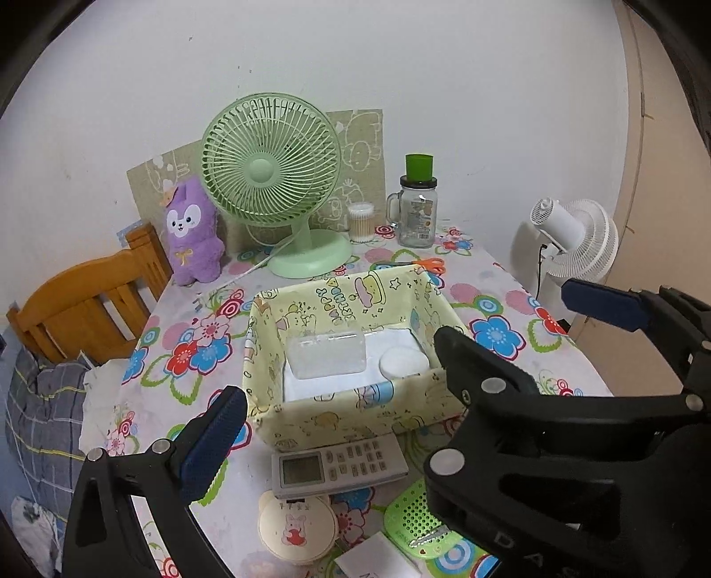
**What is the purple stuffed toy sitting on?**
It is sitting on the table with the floral cloth.

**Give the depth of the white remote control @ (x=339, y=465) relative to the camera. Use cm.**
21.3

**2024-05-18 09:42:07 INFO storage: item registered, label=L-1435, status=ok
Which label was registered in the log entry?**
L-1435

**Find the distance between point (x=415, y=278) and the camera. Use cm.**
31.6

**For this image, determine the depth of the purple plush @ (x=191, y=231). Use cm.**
45.1

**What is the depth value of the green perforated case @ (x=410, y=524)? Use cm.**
18.0

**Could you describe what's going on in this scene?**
A table with a colourful flower-patterned cloth stands against a pale wall, holding a green fan, a purple plush toy, a glass mug jar and a yellow cartoon-print box with a few small items inside. A remote control and some other small things lie at the front, with black gripper jaws reaching in from the edges. A wooden headboard is on the left and a white fan is on the right.

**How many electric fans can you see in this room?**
Two

